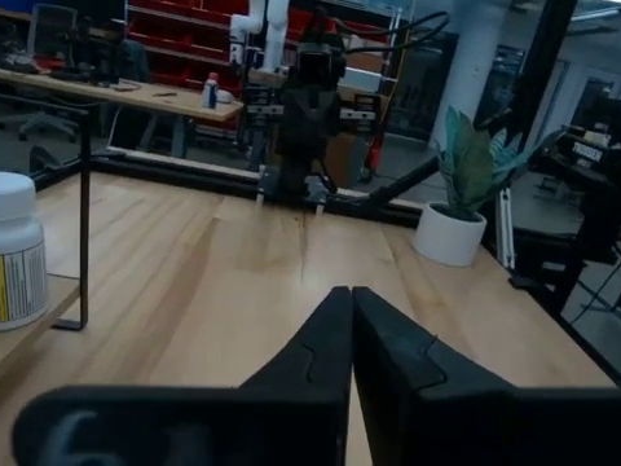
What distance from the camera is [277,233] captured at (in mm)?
639

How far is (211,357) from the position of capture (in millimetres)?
355

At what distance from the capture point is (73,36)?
285.7 centimetres

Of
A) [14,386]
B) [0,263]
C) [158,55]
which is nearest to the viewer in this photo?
[0,263]

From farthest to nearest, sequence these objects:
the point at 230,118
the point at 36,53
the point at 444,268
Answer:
the point at 36,53
the point at 230,118
the point at 444,268

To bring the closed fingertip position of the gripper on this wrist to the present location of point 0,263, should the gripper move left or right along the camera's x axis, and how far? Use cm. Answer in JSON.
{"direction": "left", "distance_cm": 19.9}

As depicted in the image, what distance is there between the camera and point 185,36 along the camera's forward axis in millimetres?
3503

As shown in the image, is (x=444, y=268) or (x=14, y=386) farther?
(x=444, y=268)

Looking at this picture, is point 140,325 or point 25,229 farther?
point 140,325

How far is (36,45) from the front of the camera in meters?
2.80

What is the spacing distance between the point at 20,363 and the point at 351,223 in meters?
0.54

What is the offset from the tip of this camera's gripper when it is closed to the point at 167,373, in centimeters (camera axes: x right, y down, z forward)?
(-12.4, 8.9, 21.9)

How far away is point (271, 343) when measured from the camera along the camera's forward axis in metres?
0.39

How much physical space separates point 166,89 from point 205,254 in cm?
260.4

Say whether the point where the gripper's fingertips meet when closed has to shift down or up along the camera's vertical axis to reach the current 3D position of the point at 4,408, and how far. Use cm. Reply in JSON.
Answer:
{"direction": "down", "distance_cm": 9.3}

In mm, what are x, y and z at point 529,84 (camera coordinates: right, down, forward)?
(361, -244, 681)

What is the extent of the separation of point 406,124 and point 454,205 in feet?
12.59

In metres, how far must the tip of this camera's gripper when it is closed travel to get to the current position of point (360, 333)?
0.02

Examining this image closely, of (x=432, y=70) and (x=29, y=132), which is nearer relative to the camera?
(x=29, y=132)

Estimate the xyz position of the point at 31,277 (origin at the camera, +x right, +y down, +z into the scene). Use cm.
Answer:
(-18.1, 2.9, 27.3)

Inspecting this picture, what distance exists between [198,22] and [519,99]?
3.40 meters

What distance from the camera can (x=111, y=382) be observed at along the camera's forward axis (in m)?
0.31

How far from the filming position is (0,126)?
11.964 feet

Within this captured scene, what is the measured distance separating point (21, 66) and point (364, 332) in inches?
114.69

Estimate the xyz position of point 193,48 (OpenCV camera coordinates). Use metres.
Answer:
(-0.971, -1.531, 3.501)

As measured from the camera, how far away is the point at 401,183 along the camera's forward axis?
0.77 meters

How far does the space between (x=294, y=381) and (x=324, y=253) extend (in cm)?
54.6
